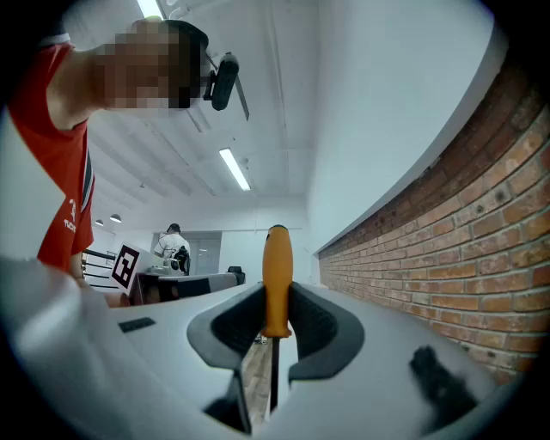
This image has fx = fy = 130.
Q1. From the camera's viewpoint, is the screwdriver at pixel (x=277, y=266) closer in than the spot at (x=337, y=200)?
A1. Yes

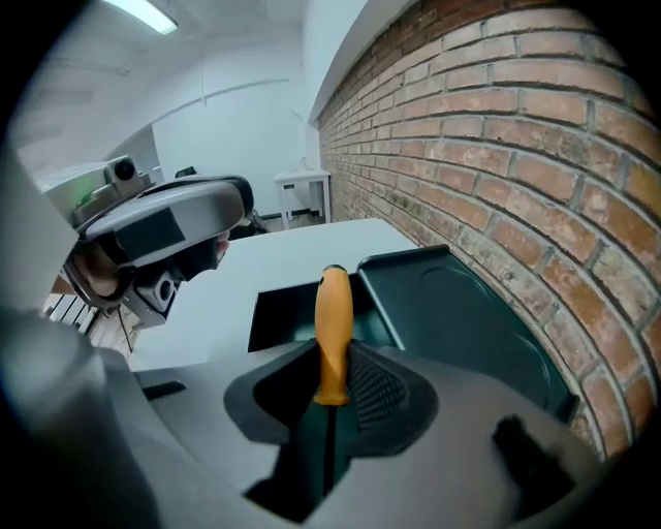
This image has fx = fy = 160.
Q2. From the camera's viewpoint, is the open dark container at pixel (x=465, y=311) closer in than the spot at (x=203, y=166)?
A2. Yes

